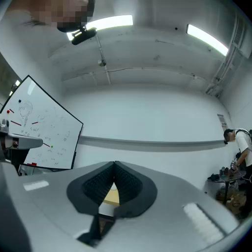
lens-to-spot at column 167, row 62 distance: 4.7 ft
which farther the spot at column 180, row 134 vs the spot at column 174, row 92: the spot at column 174, row 92
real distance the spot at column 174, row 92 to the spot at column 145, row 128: 4.5 ft
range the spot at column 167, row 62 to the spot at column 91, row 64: 6.5 ft
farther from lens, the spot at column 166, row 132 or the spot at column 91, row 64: the spot at column 91, row 64
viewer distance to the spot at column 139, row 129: 4.2 ft
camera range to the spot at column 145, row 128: 4.2 ft
